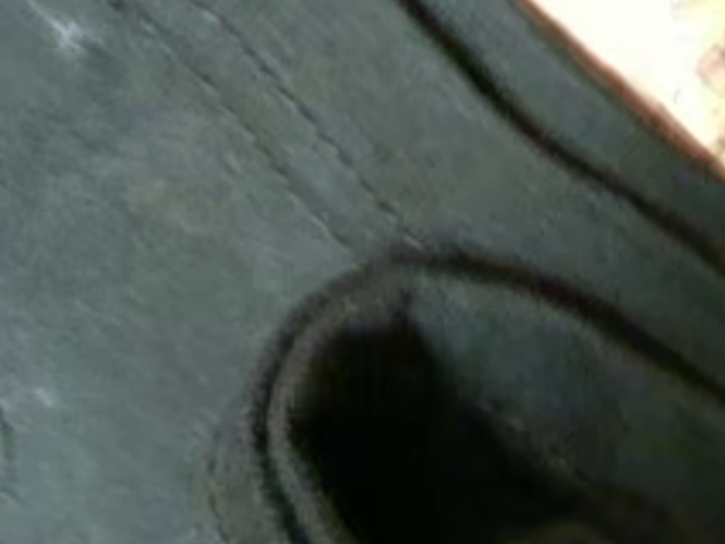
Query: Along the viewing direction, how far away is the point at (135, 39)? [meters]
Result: 0.102 m
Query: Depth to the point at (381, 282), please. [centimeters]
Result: 9.6 cm
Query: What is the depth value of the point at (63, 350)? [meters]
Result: 0.114 m
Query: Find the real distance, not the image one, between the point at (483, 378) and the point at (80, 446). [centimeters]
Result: 4.7 cm
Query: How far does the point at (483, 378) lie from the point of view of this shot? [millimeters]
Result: 93 mm
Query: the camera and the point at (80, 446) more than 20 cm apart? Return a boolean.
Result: false
